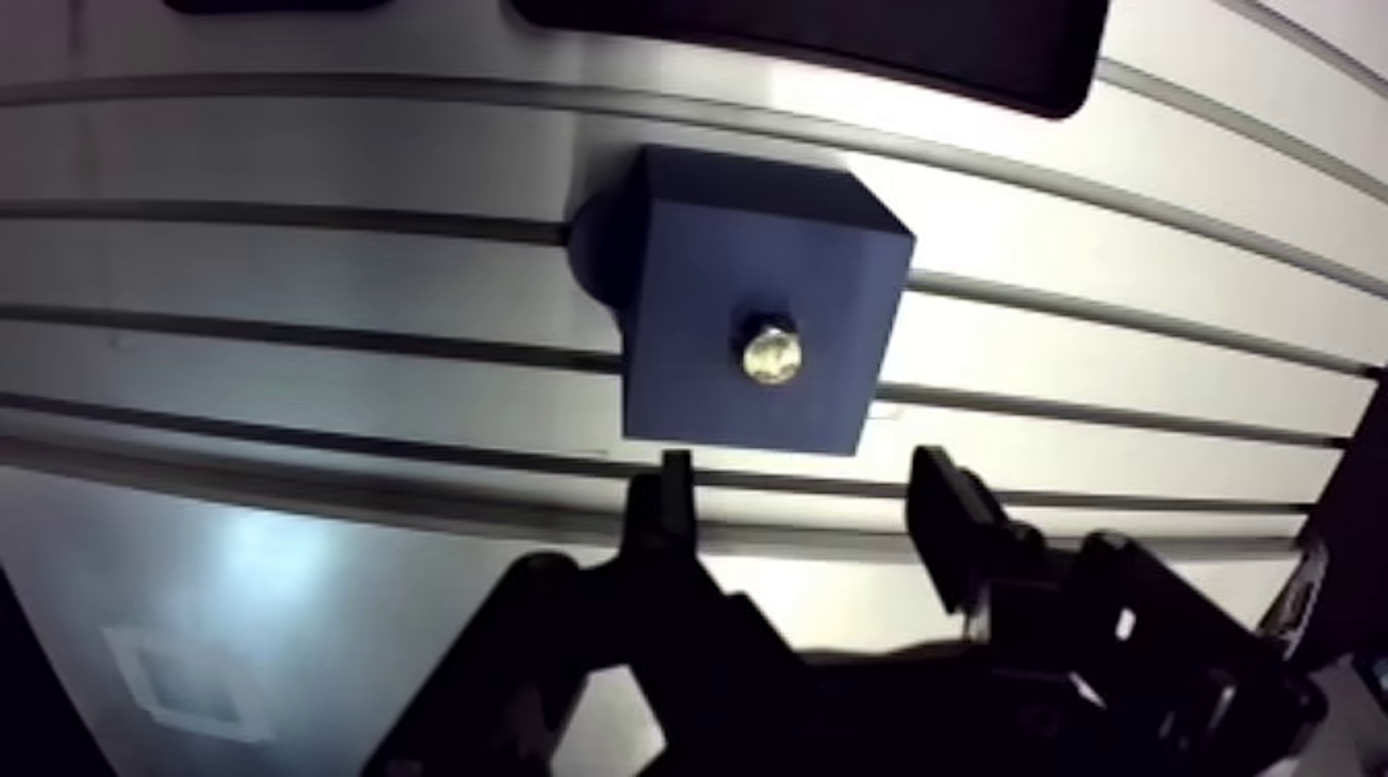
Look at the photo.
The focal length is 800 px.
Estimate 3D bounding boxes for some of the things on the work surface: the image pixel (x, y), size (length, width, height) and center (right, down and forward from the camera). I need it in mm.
- blue box: [719, 244], [79, 74, 72], [14, -34, 250] mm

